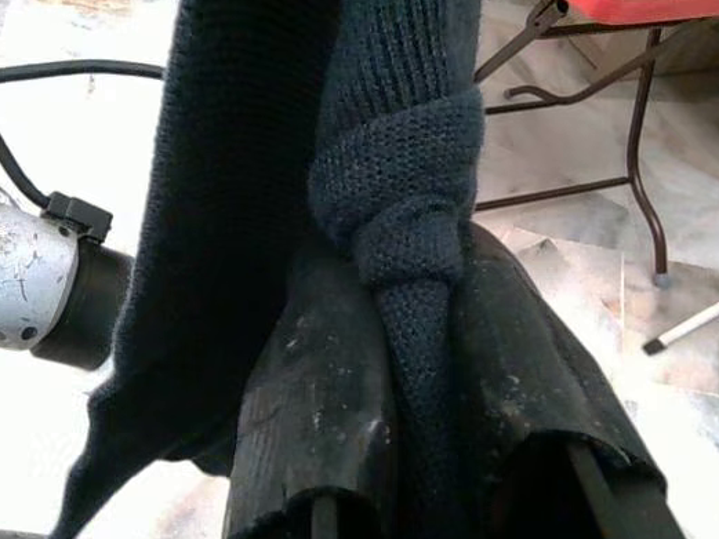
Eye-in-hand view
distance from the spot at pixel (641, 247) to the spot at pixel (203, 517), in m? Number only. 0.943
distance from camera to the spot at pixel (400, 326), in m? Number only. 0.064
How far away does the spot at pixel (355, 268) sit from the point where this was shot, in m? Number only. 0.071
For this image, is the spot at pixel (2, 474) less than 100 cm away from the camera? Yes
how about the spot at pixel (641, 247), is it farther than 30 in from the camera Yes
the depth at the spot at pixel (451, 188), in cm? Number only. 7.1
